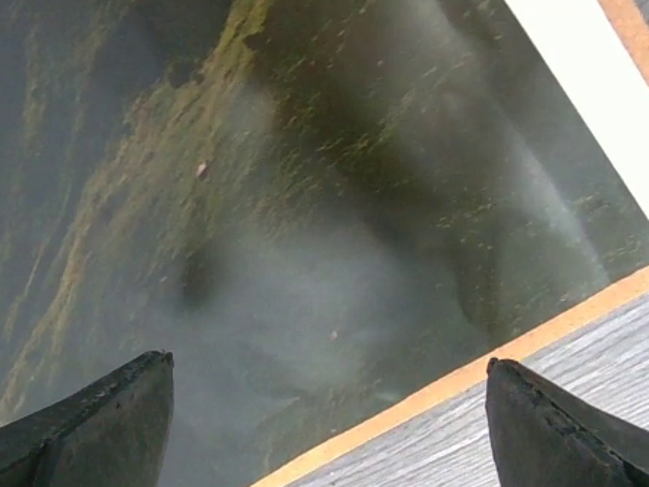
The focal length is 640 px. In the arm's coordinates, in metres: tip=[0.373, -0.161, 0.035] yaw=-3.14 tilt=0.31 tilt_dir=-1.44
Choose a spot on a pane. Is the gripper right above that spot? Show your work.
Pane: at (98, 147)
Spot straight below the gripper: (331, 331)
Gap right in the picture ≈ -0.049 m
Gap up in the picture ≈ 0.049 m
Picture right, in the arm's axes = (cos(yaw), sin(yaw)) = (cos(-3.14), sin(-3.14)) = (-1.000, -0.002)
Picture up, in the arm's axes = (-sin(yaw), cos(yaw)) = (0.002, -1.000)
Move = gap right · picture right + gap up · picture up = -0.049 · (-1.000, -0.002) + 0.049 · (0.002, -1.000) = (0.049, -0.049) m
New position = tip + move = (0.373, -0.161) + (0.049, -0.049) = (0.422, -0.210) m
Distance to move = √(0.049² + (-0.049)²) = 0.069 m
Lined up (within 0.02 m)? 0.069 ≥ 0.02, so no
